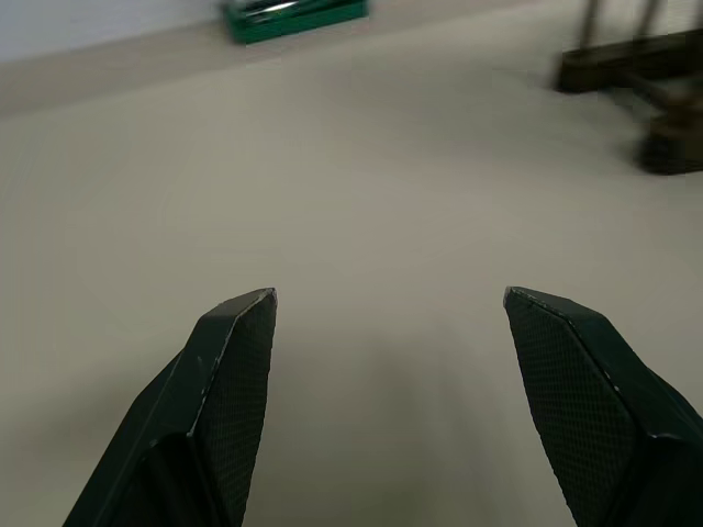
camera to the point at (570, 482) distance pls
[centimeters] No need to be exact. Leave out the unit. 7
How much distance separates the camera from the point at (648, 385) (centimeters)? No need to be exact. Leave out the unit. 6
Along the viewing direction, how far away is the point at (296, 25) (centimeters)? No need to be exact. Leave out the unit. 47
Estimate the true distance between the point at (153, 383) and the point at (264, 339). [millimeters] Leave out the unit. 29
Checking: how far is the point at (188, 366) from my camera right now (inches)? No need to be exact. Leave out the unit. 3
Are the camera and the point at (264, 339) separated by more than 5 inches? No
